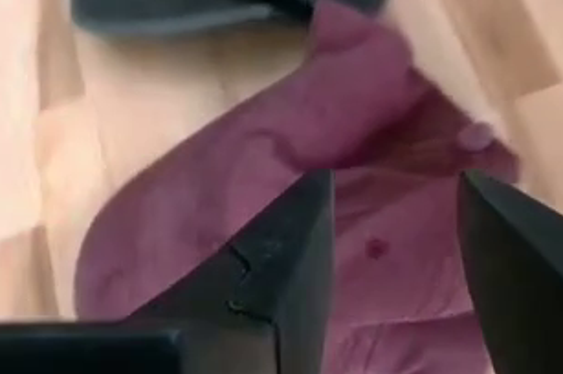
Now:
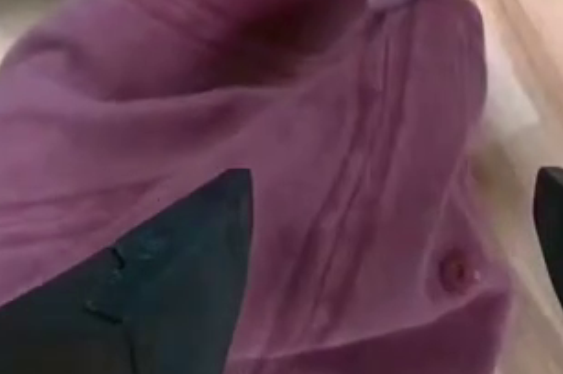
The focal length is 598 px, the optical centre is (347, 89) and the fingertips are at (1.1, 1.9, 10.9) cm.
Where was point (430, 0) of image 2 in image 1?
[500, 152]
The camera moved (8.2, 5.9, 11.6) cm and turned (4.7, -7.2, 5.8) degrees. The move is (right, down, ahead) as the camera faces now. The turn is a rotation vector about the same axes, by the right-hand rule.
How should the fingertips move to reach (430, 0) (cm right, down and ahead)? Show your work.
Match in image 1: (500, 152)
Lens distortion: small
Without the rotation = (500, 152) rotated by (-4.7, 7.2, -5.8) degrees = (594, 185)
Parallax in y = 185 - 0 = 185 px
Pixels from centre = 185 - 89 = 96 px
Depth = (focal length * move down - pixels from centre * move ahead) / parallax = (598 * 5.9 - 96 * 11.6) / 185 = (3528.2 - 1113.6) / 185 = 2414.6 / 185 = 13.1 cm
Right of the camera = (x - centre x) * depth / focal length = (430 - 347) * 13.1 / 598 = 1.8 cm
Down from the camera = (y - centre y) * depth / focal length = (0 - 89) * 13.1 / 598 = -1.9 cm
From the fingertips = (right, down, depth) - fingertips = (1.8, -1.9, 13.1) - (1.1, 1.9, 10.9) = (0.7, -3.8, 2.2) cm
Would closing now pinch that exact spot? no
